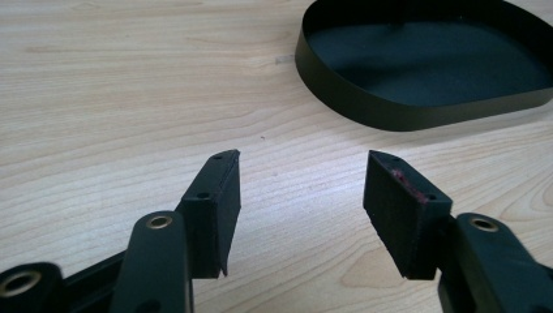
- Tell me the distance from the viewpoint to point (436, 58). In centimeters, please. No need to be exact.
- 29 cm
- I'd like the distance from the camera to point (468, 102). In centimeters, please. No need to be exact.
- 21 cm
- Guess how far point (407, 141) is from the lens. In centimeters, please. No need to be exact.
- 22 cm
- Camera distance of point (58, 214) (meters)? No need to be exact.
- 0.15 m
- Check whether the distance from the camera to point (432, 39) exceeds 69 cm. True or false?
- False
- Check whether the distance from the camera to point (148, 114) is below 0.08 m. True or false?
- False
